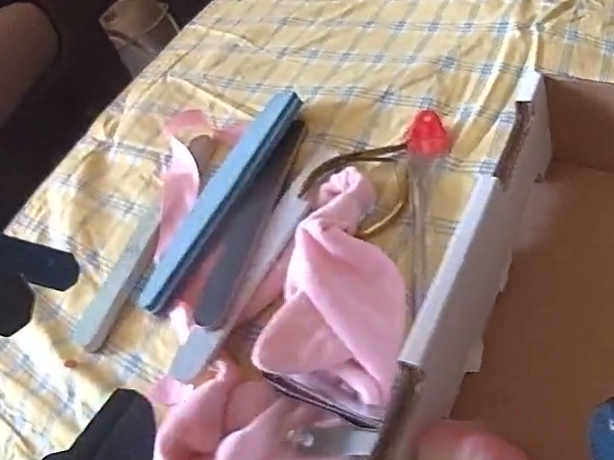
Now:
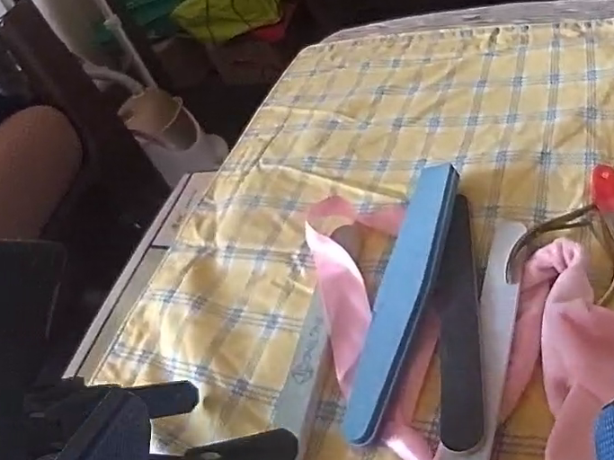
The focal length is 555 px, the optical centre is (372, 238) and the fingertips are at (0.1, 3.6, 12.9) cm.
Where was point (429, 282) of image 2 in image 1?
[237, 190]
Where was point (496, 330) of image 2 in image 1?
[270, 237]
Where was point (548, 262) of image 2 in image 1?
[336, 187]
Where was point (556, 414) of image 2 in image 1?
[278, 314]
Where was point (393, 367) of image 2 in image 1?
[187, 254]
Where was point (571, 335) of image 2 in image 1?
[308, 249]
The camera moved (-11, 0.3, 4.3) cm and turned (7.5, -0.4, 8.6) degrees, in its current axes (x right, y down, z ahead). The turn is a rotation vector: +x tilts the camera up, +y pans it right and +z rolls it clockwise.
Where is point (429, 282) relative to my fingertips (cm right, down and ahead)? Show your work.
Same point in image 1: (237, 190)
Lens distortion: small
Without the rotation = (237, 190) rotated by (-7.5, 0.4, -8.6) degrees = (241, 283)
Parallax in x = 241 - 429 = -188 px
Pixels from centre = 241 - 372 = -131 px
Depth = (focal length × move right - pixels from centre × move ahead) / parallax = (555 × (-11) - (-131) × 4.3) / (-188) = (-6105 - (-563.3)) / (-188) = -5541.7 / (-188) = 29.5 cm
Right of the camera = (x - centre x) × depth / focal length = (429 - 372) × 29.5 / 555 = 3.0 cm
Down from the camera = (y - centre y) × depth / focal length = (282 - 238) × 29.5 / 555 = 2.3 cm
From the fingertips = (right, down, depth) - fingertips = (3.0, 2.3, 29.5) - (0.1, 3.6, 12.9) = (2.9, -1.3, 16.6) cm
Between the fingers? no
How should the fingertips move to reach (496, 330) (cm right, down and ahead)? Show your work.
Same point in image 1: (270, 237)
Lens distortion: small
Without the rotation = (270, 237) rotated by (-7.5, 0.4, -8.6) degrees = (279, 325)
Parallax in x = 279 - 496 = -217 px
Pixels from centre = 279 - 372 = -93 px
Depth = (focal length × move right - pixels from centre × move ahead) / parallax = (555 × (-11) - (-93) × 4.3) / (-217) = (-6105 - (-399.9)) / (-217) = -5705.1 / (-217) = 26.3 cm
Right of the camera ≈ 6.0 cm
Down from the camera ≈ 4.5 cm
From the fingertips = (right, down, depth) - fingertips = (6.0, 4.5, 26.3) - (0.1, 3.6, 12.9) = (5.9, 0.9, 13.4) cm
Between the fingers? no
